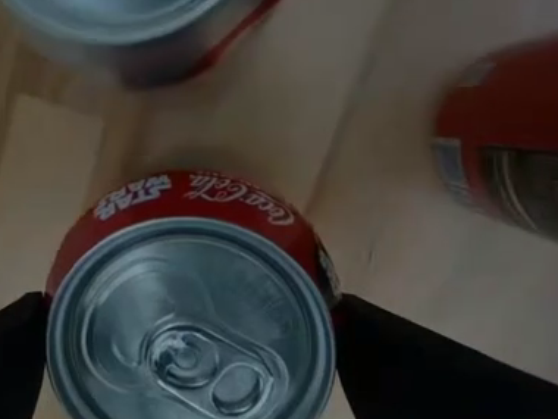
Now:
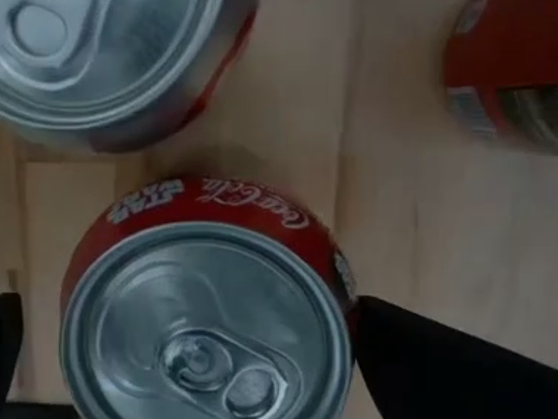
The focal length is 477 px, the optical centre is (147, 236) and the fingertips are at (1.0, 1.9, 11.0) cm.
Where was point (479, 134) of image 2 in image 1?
[451, 188]
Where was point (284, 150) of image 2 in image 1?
[270, 157]
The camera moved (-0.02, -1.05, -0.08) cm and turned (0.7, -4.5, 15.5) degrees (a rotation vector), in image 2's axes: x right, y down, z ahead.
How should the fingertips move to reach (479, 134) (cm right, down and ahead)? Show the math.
Same point in image 1: (451, 188)
Lens distortion: small
With the camera's turn undone = (451, 188) rotated by (-0.7, 4.5, -15.5) degrees = (480, 103)
Parallax in y = 103 - 134 = -31 px
Pixels from centre = 103 - 236 = -133 px
Depth = (focal length * move down - pixels from centre * move ahead) / parallax = (477 * (-1.05) - (-133) * (-0.08)) / (-31) = (-500.85 - 10.64) / (-31) = -511.49 / (-31) = 16.5 cm
Right of the camera = (x - centre x) * depth / focal length = (479 - 147) * 16.5 / 477 = 11.5 cm
Down from the camera = (y - centre y) * depth / focal length = (134 - 236) * 16.5 / 477 = -3.5 cm
Offset = (right, down, depth) - fingertips = (11.5, -3.5, 16.5) - (1.0, 1.9, 11.0) = (10.5, -5.4, 5.5) cm
If I closed now, would that point be between the fingertips? no
